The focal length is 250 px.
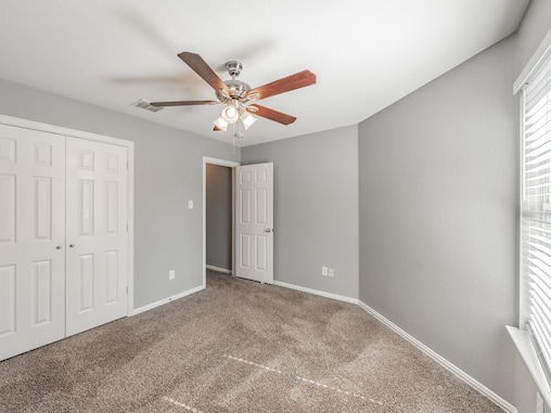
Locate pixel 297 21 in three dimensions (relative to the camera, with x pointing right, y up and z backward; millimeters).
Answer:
(117, 1056, -1459)

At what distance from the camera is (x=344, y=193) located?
349cm

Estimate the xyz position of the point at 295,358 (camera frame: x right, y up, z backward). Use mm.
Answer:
(157, -1292, -2164)

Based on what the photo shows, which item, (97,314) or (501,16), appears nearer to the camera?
(501,16)

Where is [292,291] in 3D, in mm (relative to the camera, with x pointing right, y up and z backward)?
(228, -1271, -3819)

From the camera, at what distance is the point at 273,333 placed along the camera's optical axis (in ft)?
8.41

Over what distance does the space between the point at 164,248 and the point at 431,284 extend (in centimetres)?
291

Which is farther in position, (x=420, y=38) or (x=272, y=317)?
(x=272, y=317)

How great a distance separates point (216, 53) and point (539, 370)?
2.50 m

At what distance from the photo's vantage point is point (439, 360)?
2159 millimetres

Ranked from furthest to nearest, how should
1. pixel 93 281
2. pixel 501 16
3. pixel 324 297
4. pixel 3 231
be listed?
pixel 324 297 → pixel 93 281 → pixel 3 231 → pixel 501 16

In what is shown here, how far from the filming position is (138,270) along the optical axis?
288cm

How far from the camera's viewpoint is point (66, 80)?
196cm

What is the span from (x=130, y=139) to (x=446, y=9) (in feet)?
9.60

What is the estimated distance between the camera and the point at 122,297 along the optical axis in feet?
8.89

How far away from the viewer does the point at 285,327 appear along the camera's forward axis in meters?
2.68

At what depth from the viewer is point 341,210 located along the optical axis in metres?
3.51

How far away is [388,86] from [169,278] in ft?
10.7

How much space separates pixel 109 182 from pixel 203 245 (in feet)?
5.17

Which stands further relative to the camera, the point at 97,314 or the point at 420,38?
the point at 97,314

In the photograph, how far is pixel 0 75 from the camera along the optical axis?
5.99ft

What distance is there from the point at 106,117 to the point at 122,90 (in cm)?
59

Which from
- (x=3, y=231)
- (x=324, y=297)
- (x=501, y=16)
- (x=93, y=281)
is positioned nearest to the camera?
(x=501, y=16)
